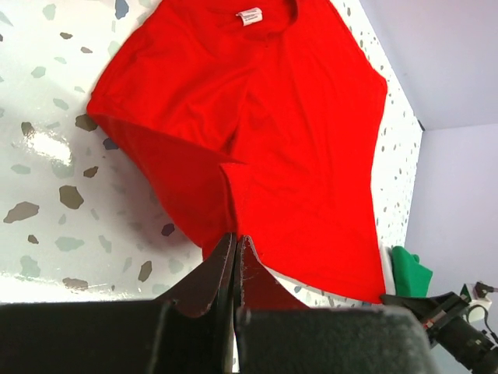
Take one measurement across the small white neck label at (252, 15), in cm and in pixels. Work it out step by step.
True span ≈ 2.5 cm
Opposite edges: (242, 19), (261, 12)
Span in the image = √((261 − 242)² + (19 − 12)²) = 20 px
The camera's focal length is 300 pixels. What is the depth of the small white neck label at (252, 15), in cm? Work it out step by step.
Depth = focal length × true span / span in the image = 300 × 2.5 / 20 = 37.5 cm
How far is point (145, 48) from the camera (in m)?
0.284
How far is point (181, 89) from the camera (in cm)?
31.3
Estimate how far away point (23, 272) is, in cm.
22.4
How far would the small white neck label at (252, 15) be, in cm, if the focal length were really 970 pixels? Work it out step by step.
Depth = focal length × true span / span in the image = 970 × 2.5 / 20 = 121.2 cm
